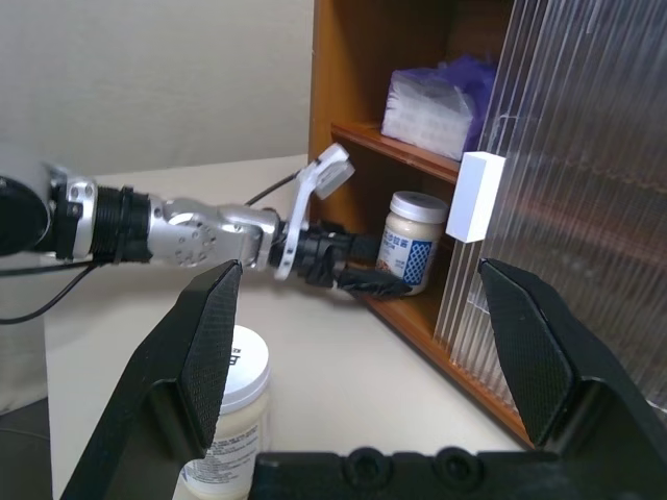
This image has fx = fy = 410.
Find the depth of point 275,446.
[A] 27.0 cm [B] 2.6 cm [C] 5.7 cm [D] 12.4 cm
[A]
Which is more close to camera, point 575,326 or point 411,143?
[A] point 575,326 [B] point 411,143
[A]
In this image, which is closer: point 410,245 or point 479,349?
[A] point 410,245 [B] point 479,349
[B]
How far back from the lens is point 314,305?
[A] 20.4 cm [B] 86.0 cm [C] 41.9 cm
[C]
Is point 549,308 more than 4.9 cm from where the picture was taken?
[A] Yes [B] No
[A]
How far are point 479,349 and point 411,143 from each other?
[A] 17.7 cm [B] 38.4 cm
[A]
Kindly provide the distance between point 575,326 and point 410,245.
[A] 65.1 cm [B] 14.2 cm [C] 30.4 cm
[C]
